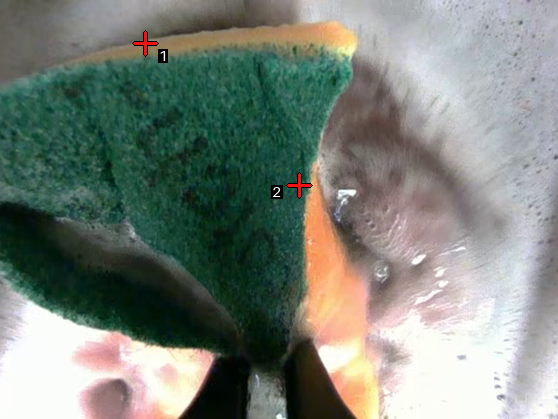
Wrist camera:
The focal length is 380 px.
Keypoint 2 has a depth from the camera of 3.4 inches.
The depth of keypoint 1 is 3.2 inches.
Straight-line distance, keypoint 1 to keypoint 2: 1.8 inches.
